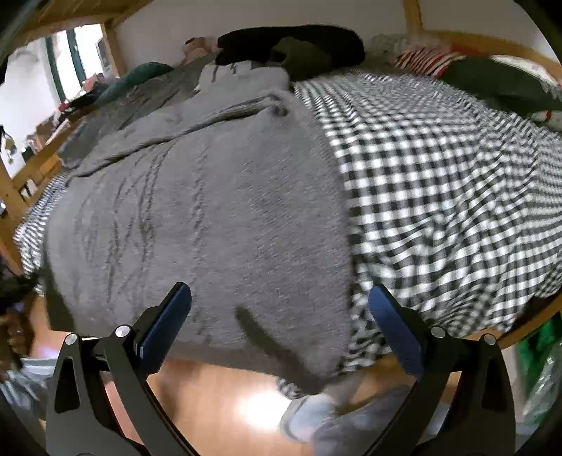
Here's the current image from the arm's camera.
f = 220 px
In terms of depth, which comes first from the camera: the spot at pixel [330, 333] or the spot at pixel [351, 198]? Of the spot at pixel [330, 333] and the spot at pixel [351, 198], the camera is closer to the spot at pixel [330, 333].
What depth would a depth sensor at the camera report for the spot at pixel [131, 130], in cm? The camera is separated from the spot at pixel [131, 130] by 38.4cm.
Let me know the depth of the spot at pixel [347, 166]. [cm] The distance from the camera to the spot at pixel [347, 166] is 17.5cm.
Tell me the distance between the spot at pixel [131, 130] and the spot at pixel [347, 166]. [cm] distance from the spot at pixel [131, 130] to the spot at pixel [347, 166] is roughly 49.4cm
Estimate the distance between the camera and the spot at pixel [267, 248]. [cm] The depth at the spot at pixel [267, 248] is 14.8cm.
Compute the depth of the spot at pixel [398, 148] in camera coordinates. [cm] The spot at pixel [398, 148] lies at roughly 16.4cm from the camera.
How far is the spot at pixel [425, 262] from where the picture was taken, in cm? The estimated depth of the spot at pixel [425, 262] from the camera is 12.6cm.
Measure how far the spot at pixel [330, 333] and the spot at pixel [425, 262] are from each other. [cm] The segment joining the spot at pixel [330, 333] and the spot at pixel [425, 262] has a length of 8.3cm.
